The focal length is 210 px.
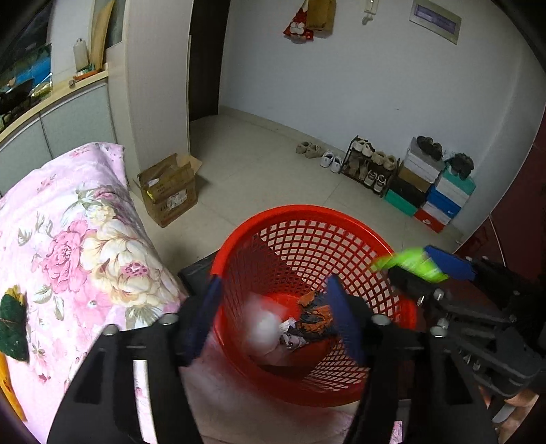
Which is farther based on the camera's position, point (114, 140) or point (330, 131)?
point (330, 131)

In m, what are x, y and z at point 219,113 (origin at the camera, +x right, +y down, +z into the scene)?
(-0.601, -1.280, 2.083)

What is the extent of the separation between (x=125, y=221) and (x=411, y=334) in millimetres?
242

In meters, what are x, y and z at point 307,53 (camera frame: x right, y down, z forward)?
(0.286, -1.407, 1.265)

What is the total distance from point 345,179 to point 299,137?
2.096 ft

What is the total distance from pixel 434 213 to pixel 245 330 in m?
1.62

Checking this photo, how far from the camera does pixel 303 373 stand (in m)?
0.23

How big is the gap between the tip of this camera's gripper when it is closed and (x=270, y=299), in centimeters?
19.7

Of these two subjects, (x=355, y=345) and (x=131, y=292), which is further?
(x=131, y=292)

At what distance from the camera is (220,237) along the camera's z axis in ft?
3.28

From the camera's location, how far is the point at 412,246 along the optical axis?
1.17 metres

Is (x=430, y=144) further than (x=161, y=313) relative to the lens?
Yes

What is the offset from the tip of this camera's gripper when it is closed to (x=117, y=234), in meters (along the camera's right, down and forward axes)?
(-0.142, -0.028, 0.024)

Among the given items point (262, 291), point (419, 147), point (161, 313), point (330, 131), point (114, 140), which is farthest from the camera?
point (330, 131)

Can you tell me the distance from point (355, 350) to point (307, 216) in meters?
0.18

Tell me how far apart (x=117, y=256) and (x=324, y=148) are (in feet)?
6.01

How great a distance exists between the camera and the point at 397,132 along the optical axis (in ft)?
4.28

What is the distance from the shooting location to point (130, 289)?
124 millimetres

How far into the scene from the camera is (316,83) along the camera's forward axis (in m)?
1.42

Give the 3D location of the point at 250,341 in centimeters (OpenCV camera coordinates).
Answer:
(-3.0, 15.4, 25.4)

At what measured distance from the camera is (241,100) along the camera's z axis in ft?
6.21

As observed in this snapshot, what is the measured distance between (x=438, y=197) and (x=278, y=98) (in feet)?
5.22

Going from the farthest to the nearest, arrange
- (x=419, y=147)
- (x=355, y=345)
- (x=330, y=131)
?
1. (x=330, y=131)
2. (x=419, y=147)
3. (x=355, y=345)

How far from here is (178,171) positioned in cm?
89.3

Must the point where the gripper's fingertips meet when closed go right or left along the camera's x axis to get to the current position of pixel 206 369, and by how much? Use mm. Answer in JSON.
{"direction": "left", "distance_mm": 41}

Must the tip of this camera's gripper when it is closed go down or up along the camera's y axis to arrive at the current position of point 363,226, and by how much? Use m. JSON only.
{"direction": "up", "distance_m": 0.035}

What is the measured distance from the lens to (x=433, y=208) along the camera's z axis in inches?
48.52
